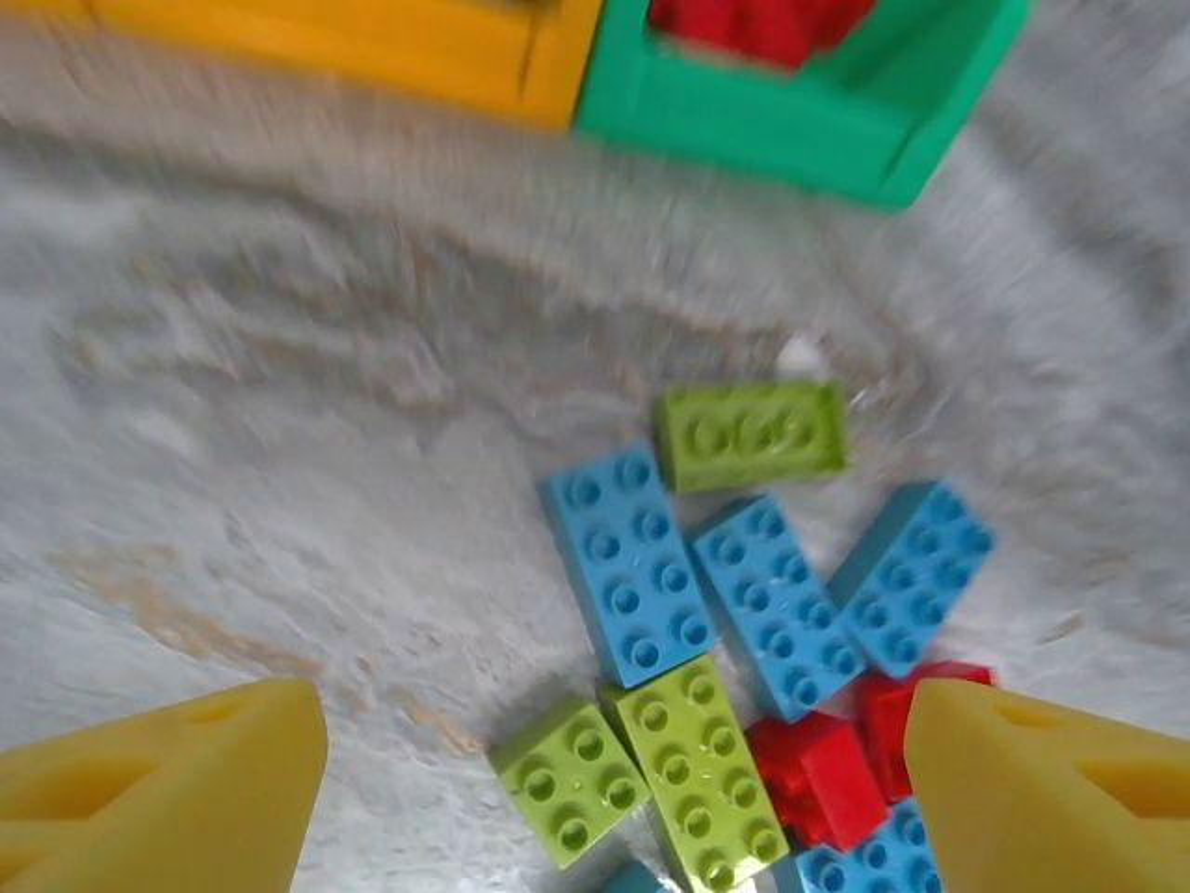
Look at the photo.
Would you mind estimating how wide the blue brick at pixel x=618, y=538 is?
About 0.034 metres.
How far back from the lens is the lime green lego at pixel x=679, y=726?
About 0.208 metres.
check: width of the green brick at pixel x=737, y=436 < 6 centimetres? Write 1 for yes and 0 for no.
1
